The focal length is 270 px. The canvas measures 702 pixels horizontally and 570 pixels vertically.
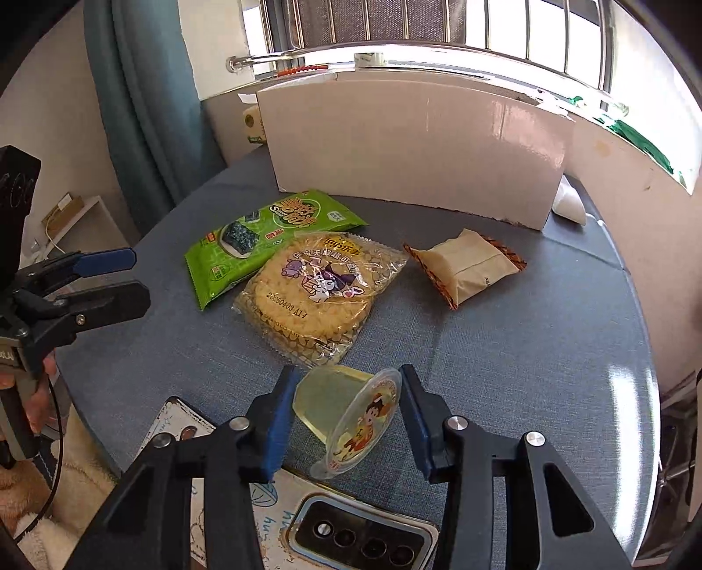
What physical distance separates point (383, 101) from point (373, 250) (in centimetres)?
12.7

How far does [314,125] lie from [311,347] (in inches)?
7.64

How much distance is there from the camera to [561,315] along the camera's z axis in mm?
152

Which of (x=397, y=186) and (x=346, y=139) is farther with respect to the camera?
(x=397, y=186)

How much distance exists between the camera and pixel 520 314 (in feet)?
0.513

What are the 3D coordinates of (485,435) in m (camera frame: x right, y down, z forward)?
(0.042, 0.040, 0.067)

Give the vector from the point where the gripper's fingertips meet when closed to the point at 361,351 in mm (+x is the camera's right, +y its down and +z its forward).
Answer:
(8, -9, 23)

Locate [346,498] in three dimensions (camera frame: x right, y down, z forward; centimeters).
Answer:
(0.0, 8.6, 9.6)

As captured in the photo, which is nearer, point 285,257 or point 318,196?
point 285,257

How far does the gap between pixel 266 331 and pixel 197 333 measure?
57 mm

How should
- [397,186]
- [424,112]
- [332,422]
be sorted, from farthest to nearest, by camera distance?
[397,186] → [424,112] → [332,422]

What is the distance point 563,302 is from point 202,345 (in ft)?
0.865

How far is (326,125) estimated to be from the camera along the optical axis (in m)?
0.202

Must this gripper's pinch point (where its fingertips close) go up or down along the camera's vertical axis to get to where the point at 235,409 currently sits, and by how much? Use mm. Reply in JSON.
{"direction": "down", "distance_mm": 23}

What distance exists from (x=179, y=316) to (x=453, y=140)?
0.259m

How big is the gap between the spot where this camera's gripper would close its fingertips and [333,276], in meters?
0.064

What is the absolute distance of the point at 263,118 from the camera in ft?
0.687

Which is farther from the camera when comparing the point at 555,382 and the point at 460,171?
the point at 460,171

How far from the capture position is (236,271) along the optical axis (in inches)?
7.23

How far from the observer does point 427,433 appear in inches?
2.82

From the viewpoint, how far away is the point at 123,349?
6.44 inches

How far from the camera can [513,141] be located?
0.158m

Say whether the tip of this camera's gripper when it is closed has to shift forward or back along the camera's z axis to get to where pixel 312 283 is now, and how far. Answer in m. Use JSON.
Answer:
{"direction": "forward", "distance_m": 0.033}

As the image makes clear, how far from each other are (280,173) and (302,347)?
0.203 metres

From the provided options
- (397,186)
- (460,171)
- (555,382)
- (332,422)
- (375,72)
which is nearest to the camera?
(332,422)

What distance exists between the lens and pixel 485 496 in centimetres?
4.5

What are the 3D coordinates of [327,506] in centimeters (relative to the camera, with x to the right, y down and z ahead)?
(-0.8, 8.8, 9.3)
